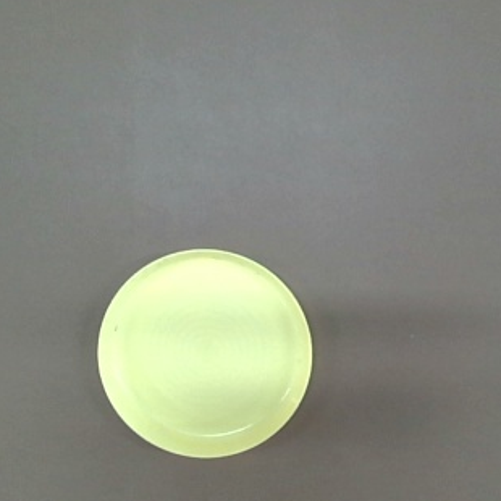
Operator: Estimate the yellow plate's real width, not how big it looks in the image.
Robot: around 0.186m
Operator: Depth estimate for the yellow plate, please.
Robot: around 0.555m
